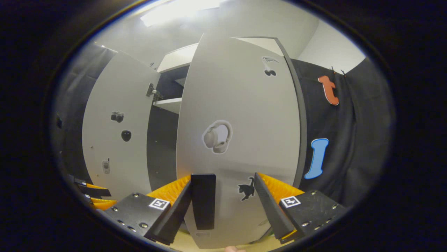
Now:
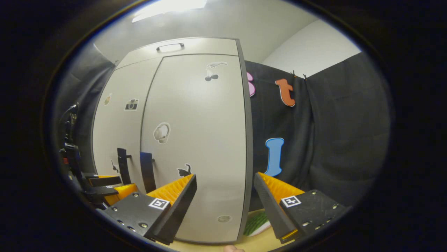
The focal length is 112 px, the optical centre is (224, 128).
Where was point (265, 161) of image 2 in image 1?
[308, 162]
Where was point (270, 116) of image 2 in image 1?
[316, 116]
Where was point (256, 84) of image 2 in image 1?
[301, 82]
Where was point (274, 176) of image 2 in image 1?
[315, 178]
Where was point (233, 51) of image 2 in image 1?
[278, 51]
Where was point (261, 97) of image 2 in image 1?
[306, 96]
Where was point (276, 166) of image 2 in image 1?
[317, 168]
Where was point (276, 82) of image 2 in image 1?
[318, 79]
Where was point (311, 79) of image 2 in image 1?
[349, 75]
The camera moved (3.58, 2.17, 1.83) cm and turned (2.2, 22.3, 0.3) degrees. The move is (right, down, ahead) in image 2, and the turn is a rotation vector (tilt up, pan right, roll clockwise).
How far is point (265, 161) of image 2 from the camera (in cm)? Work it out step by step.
Same point in image 1: (308, 162)
Lens distortion: too large to triangulate
Estimated depth ~ 66.8 cm
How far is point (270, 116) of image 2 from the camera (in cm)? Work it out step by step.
Same point in image 1: (316, 116)
Lens distortion: too large to triangulate
Estimated depth ~ 72.0 cm
